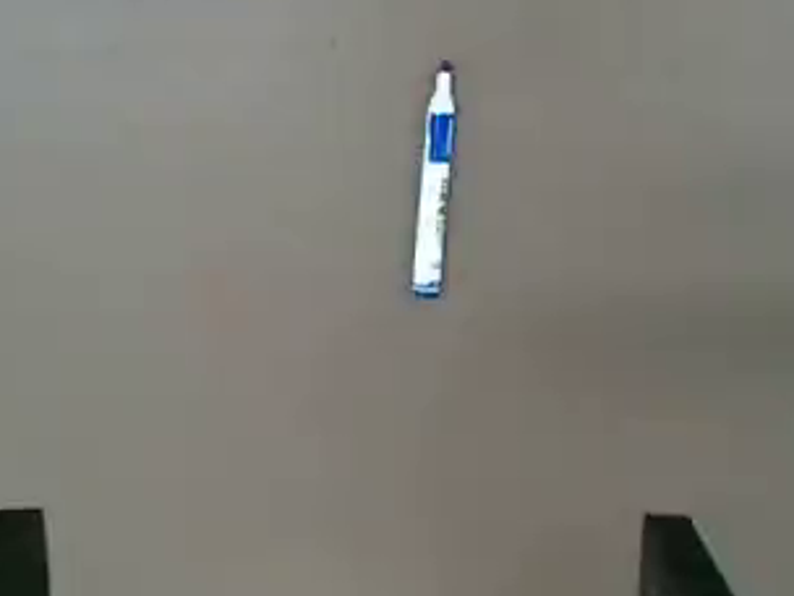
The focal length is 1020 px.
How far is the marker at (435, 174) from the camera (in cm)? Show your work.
True size ≈ 13.5 cm
Endpoints: (426, 297), (445, 62)
Size in the image = √((445 - 426)² + (297 - 62)²) = 236 px
Distance = focal length · true size / size in the image = 1020 · 13.5 / 236 = 58.3 cm
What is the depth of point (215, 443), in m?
0.61
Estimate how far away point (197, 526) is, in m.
0.62
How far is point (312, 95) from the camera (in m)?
0.59
